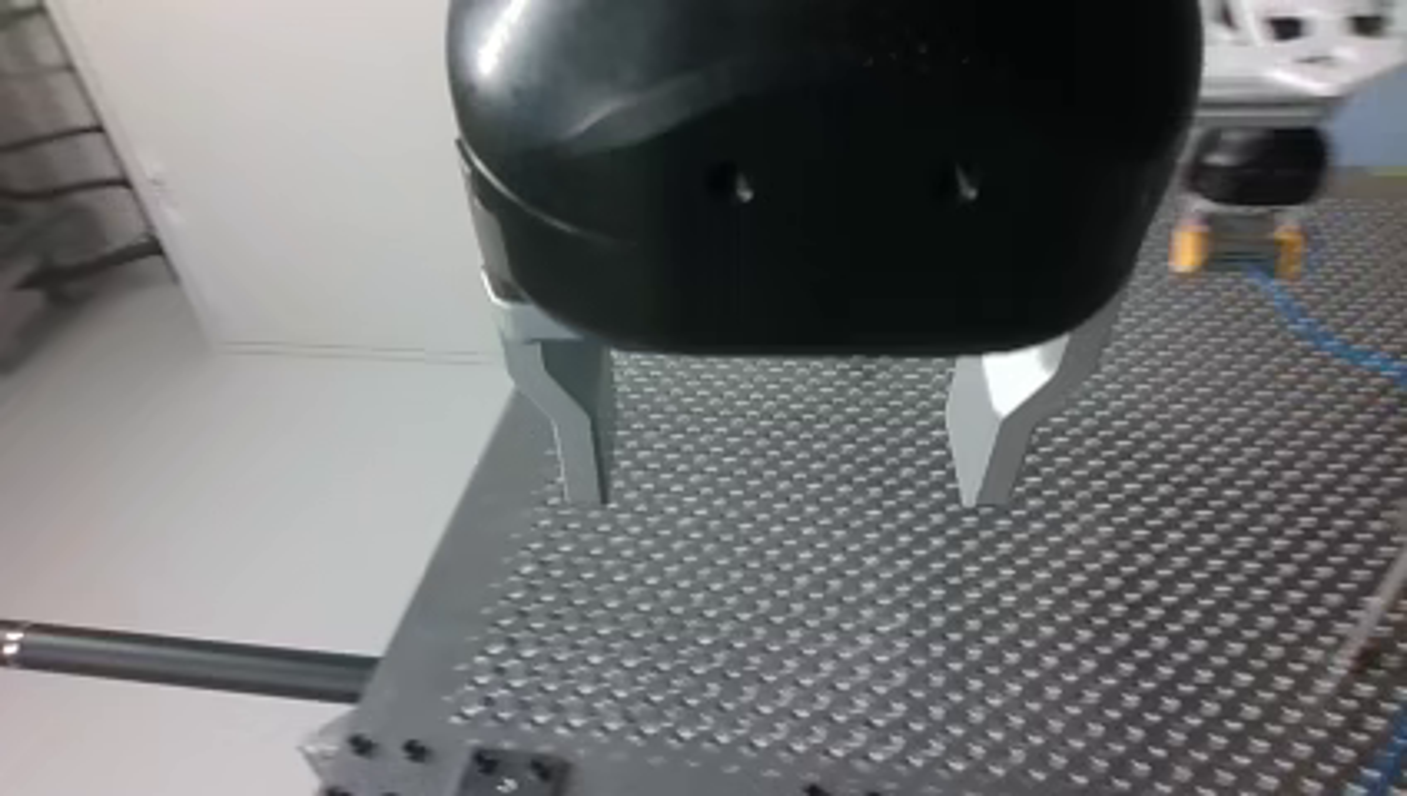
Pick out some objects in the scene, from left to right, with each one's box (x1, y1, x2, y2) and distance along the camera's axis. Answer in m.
- black metal pole: [0, 620, 378, 703], 0.641 m
- black metal rack: [0, 3, 163, 302], 2.150 m

